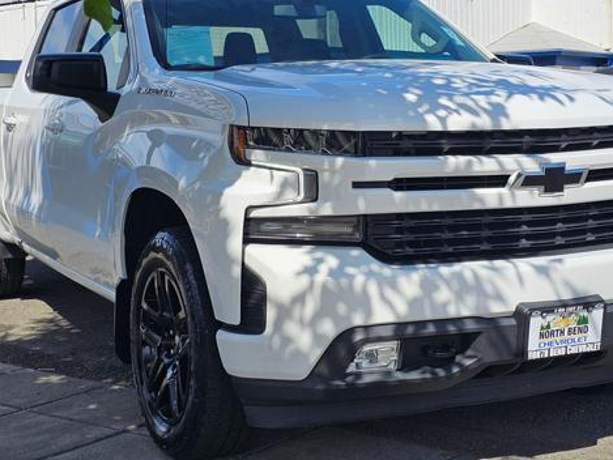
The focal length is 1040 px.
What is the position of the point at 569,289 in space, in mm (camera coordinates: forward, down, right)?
(3748, 214, 946)

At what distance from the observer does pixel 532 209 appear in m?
3.77

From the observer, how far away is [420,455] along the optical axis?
4198 mm

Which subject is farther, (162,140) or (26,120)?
(26,120)

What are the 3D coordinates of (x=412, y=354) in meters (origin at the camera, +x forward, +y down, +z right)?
(3.62, 0.43, 0.37)

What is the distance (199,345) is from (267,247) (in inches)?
20.4

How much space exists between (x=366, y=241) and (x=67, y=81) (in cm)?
182

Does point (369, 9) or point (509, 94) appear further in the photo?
point (369, 9)

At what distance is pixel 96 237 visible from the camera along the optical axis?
5.00m

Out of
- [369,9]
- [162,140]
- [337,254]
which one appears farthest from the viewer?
[369,9]

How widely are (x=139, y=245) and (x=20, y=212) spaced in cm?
186

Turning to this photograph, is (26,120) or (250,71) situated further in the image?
(26,120)

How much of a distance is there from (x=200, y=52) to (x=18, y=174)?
2.01 m

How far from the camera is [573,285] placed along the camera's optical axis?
3755mm

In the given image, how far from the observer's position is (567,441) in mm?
4391

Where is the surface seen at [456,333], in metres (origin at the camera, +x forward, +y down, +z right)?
(3.59, 0.36, 0.52)

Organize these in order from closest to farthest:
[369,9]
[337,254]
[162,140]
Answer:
[337,254] < [162,140] < [369,9]

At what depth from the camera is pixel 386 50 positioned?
5235 millimetres

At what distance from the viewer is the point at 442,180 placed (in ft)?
12.0

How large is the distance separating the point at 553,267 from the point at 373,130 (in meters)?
0.83

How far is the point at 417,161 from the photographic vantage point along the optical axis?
358 centimetres

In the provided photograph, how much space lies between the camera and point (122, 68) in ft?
16.3

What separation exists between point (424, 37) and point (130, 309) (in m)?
2.15
